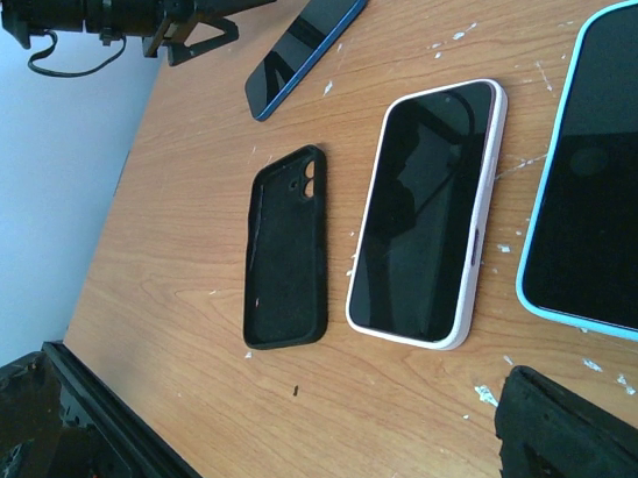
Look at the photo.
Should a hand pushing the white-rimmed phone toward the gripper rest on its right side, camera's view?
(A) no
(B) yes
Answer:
B
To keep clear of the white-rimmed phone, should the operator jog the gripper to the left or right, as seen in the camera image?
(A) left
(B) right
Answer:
A
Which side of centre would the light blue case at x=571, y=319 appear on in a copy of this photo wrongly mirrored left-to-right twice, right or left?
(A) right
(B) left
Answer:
A
